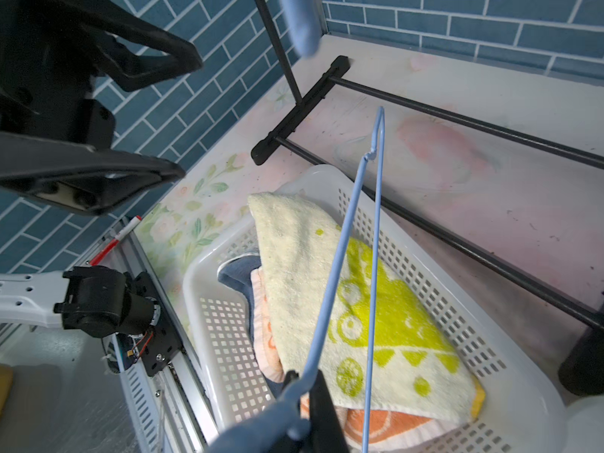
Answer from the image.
> Roughly how far is the spot at (536, 370) from the spot at (163, 204) in the actual scene?
A. 701 mm B. 1486 mm
A.
> Report the point-to-point distance between the spot at (40, 197) and the spot at (432, 62).
A. 648 mm B. 325 mm
A.
> I'd like the distance from the camera to the spot at (534, 62).
A. 656 mm B. 1337 mm C. 937 mm D. 460 mm
D.
